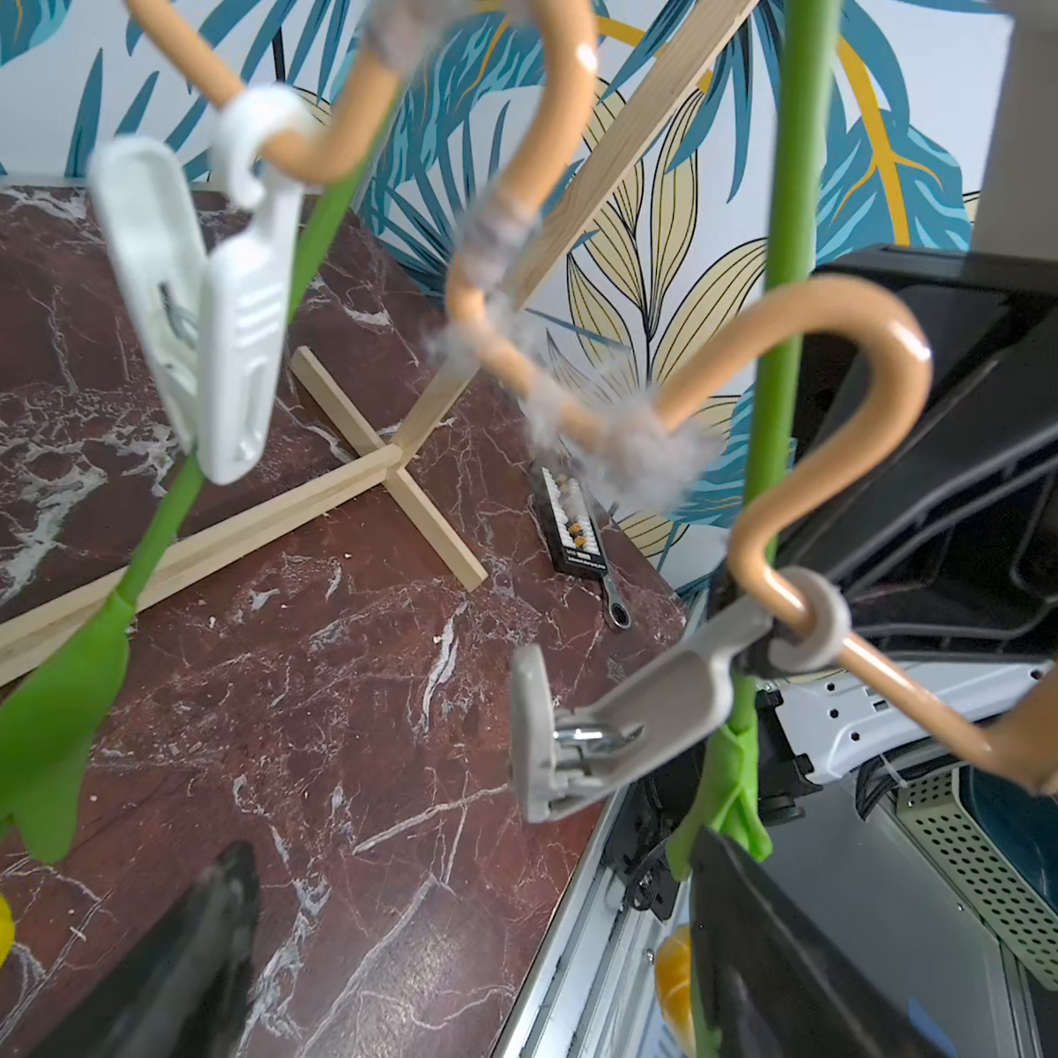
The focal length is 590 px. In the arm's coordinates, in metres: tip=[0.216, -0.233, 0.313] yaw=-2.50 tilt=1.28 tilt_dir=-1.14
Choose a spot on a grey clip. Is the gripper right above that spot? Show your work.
Grey clip: at (794, 655)
Where the gripper would land: (119, 1026)
Gap right in the picture ≈ 0.032 m
Gap up in the picture ≈ 0.024 m
Picture right, in the arm's axes = (cos(yaw), sin(yaw)) = (cos(-2.50), sin(-2.50)) = (-0.801, -0.598)
Picture up, in the arm's axes = (-sin(yaw), cos(yaw)) = (0.598, -0.801)
Move = gap right × picture right + gap up × picture up = 0.032 × (-0.801, -0.598) + 0.024 × (0.598, -0.801) = (-0.011, -0.038) m
New position = tip + move = (0.216, -0.233) + (-0.011, -0.038) = (0.205, -0.271) m
Length of the move = √((-0.011)² + (-0.038)²) = 0.040 m
Lined up (within 0.02 m)? 0.040 ≥ 0.02, so no
